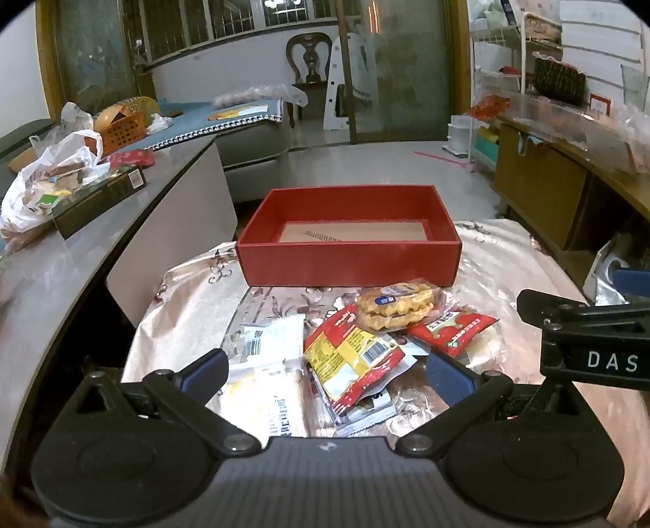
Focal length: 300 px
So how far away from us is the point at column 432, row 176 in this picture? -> Around 51.8 inches.
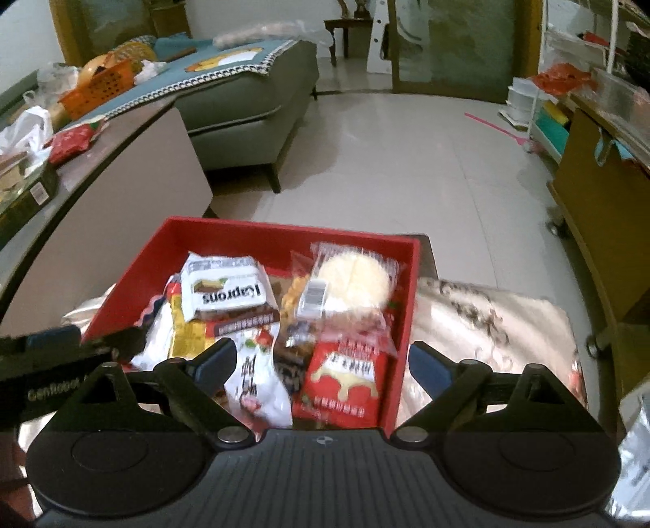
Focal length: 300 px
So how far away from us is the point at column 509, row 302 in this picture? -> Around 11.0 inches.
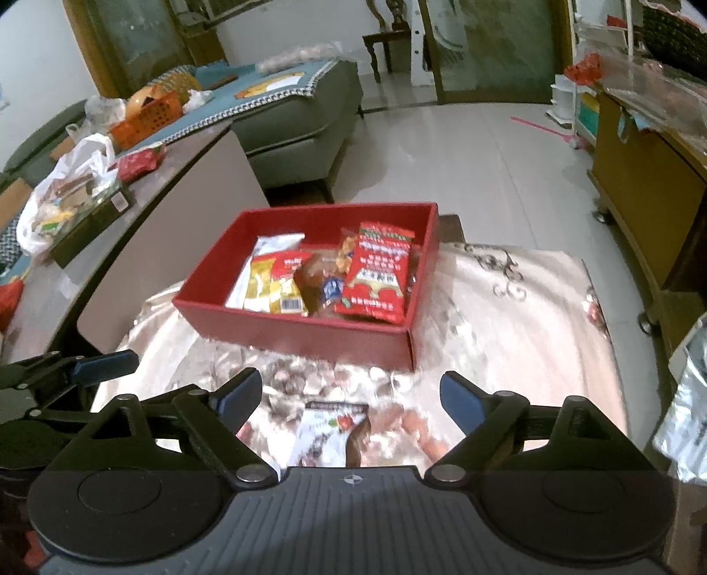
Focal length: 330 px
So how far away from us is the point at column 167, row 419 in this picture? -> Around 3.0 inches.
